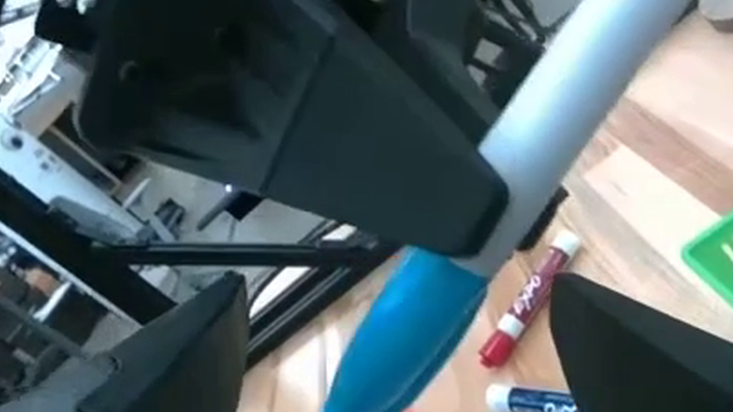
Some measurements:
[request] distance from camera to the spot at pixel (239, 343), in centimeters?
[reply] 9.9 centimeters or so.
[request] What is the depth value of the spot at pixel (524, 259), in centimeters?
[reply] Maybe 50.5 centimeters.
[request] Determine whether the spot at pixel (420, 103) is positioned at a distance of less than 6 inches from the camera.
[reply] yes
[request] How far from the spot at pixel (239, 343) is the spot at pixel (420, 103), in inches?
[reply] I get 2.0 inches.
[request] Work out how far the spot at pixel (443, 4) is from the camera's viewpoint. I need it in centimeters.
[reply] Roughly 13.7 centimeters from the viewpoint.
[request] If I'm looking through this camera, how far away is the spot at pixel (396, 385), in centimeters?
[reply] It's about 8.9 centimeters away.
